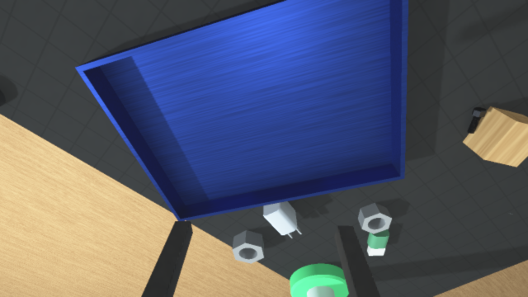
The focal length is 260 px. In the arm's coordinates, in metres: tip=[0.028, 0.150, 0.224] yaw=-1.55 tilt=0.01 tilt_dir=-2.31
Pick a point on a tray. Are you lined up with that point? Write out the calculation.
Tray: pixel (264, 104)
Where the gripper would land: (265, 122)
Offset right in the image ≈ -0.002 m
Offset up in the image ≈ 0.019 m
Image right, in the arm's axes = (cos(yaw), sin(yaw)) = (cos(-1.55), sin(-1.55)) = (0.021, -1.000)
Image up, in the arm's axes = (-sin(yaw), cos(yaw)) = (1.000, 0.021)
Move = offset right · image right + offset up · image up = -0.002 · (0.021, -1.000) + 0.019 · (1.000, 0.021) = (0.019, 0.002) m
New position = tip + move = (0.028, 0.150) + (0.019, 0.002) = (0.047, 0.152) m
Length of the move = √(0.019² + 0.002²) = 0.019 m
Lined up (within 0.02 m)? 0.019 < 0.02, so yes
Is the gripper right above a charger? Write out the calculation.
Charger: pixel (281, 218)
Where the gripper would land: (265, 122)
Offset right in the image ≈ 0.020 m
Offset up in the image ≈ -0.102 m
Image right, in the arm's axes = (cos(yaw), sin(yaw)) = (cos(-1.55), sin(-1.55)) = (0.021, -1.000)
Image up, in the arm's axes = (-sin(yaw), cos(yaw)) = (1.000, 0.021)
Move = offset right · image right + offset up · image up = 0.020 · (0.021, -1.000) + (-0.102) · (1.000, 0.021) = (-0.102, -0.022) m
New position = tip + move = (0.028, 0.150) + (-0.102, -0.022) = (-0.074, 0.128) m
Length of the move = √((-0.102)² + (-0.022)²) = 0.104 m
Lined up (within 0.02 m)? 0.104 ≥ 0.02, so no
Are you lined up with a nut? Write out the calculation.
Nut: pixel (250, 242)
Where the gripper would land: (265, 122)
Offset right in the image ≈ -0.016 m
Offset up in the image ≈ -0.165 m
Image right, in the arm's axes = (cos(yaw), sin(yaw)) = (cos(-1.55), sin(-1.55)) = (0.021, -1.000)
Image up, in the arm's axes = (-sin(yaw), cos(yaw)) = (1.000, 0.021)
Move = offset right · image right + offset up · image up = -0.016 · (0.021, -1.000) + (-0.165) · (1.000, 0.021) = (-0.165, 0.013) m
New position = tip + move = (0.028, 0.150) + (-0.165, 0.013) = (-0.137, 0.163) m
Length of the move = √((-0.165)² + 0.013²) = 0.166 m
Lined up (within 0.02 m)? 0.166 ≥ 0.02, so no
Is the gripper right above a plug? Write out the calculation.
Plug: pixel (377, 242)
Where the gripper would land: (265, 122)
Offset right in the image ≈ 0.147 m
Offset up in the image ≈ -0.163 m
Image right, in the arm's axes = (cos(yaw), sin(yaw)) = (cos(-1.55), sin(-1.55)) = (0.021, -1.000)
Image up, in the arm's axes = (-sin(yaw), cos(yaw)) = (1.000, 0.021)
Move = offset right · image right + offset up · image up = 0.147 · (0.021, -1.000) + (-0.163) · (1.000, 0.021) = (-0.160, -0.150) m
New position = tip + move = (0.028, 0.150) + (-0.160, -0.150) = (-0.132, 0.000) m
Length of the move = √((-0.160)² + (-0.150)²) = 0.219 m
Lined up (within 0.02 m)? 0.219 ≥ 0.02, so no
